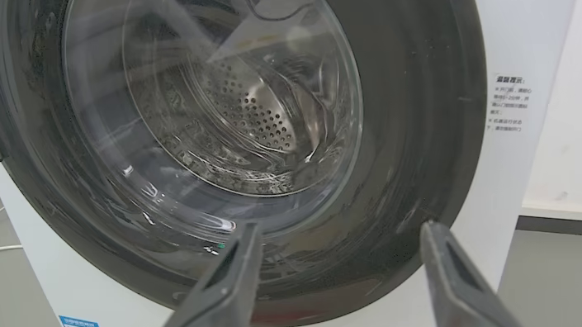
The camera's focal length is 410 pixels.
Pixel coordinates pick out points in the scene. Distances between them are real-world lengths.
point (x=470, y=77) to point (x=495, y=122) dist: 7.5 cm.
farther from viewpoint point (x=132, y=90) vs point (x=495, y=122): Point (x=132, y=90).
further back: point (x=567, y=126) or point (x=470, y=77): Point (x=567, y=126).
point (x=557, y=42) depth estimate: 30.6 cm.
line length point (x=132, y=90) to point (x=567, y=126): 86.5 cm.
